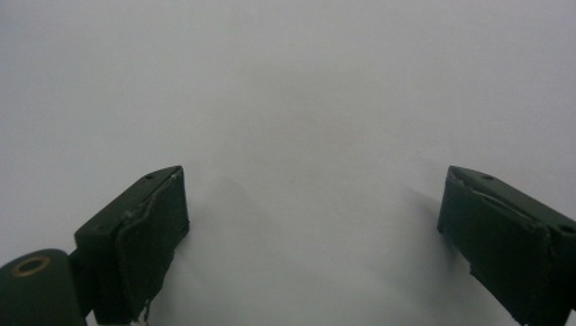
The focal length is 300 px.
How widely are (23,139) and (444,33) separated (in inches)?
8.32

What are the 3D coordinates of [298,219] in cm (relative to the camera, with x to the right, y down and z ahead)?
(0.4, 2.3, 11.9)

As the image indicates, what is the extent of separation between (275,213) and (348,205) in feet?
0.100

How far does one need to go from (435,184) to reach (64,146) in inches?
6.43

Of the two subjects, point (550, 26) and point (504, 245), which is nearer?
point (504, 245)

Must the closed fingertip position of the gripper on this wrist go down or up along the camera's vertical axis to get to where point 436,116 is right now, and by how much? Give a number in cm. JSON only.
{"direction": "up", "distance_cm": 2.9}

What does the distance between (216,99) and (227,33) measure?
0.147 ft

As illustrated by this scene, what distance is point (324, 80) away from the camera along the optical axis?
0.490 ft

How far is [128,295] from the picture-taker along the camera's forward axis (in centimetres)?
6.2

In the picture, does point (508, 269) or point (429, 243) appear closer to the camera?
point (508, 269)

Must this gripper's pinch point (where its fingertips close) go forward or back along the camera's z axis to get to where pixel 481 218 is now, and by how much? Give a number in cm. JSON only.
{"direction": "back", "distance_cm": 3.9}

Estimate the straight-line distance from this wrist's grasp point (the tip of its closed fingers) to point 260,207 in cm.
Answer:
2.5

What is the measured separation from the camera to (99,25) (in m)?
0.163

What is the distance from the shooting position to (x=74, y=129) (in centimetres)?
13.3

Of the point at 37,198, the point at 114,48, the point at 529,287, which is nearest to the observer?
the point at 529,287

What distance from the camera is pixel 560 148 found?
13.2 cm

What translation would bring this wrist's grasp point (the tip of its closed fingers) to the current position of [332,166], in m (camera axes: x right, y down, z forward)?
(0.011, -0.005, 0.017)

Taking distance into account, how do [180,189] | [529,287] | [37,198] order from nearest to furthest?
1. [529,287]
2. [180,189]
3. [37,198]

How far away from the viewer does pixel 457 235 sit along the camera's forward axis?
3.31 inches

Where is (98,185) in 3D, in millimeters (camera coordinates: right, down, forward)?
(-79, 9, 122)

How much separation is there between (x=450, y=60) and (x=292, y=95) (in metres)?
0.083

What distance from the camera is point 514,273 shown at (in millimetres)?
64

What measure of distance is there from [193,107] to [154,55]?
0.138ft

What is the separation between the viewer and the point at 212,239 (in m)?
0.114

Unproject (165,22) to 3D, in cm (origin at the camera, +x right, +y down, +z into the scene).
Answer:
(-6.9, -7.9, 16.5)

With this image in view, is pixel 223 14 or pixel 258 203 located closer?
pixel 258 203

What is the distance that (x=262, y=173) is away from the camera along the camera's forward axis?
127 mm
